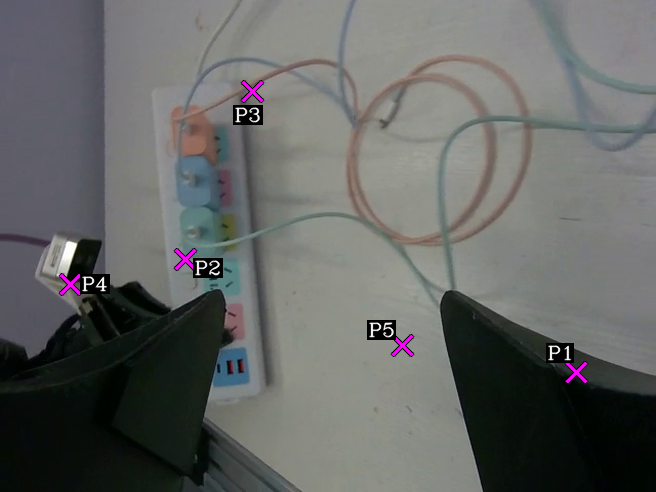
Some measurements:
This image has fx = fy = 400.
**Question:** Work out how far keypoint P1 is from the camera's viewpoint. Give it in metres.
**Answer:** 0.073

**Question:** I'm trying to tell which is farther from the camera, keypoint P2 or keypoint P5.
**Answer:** keypoint P2

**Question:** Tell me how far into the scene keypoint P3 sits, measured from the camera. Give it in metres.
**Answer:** 0.393

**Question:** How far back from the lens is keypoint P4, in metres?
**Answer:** 0.353

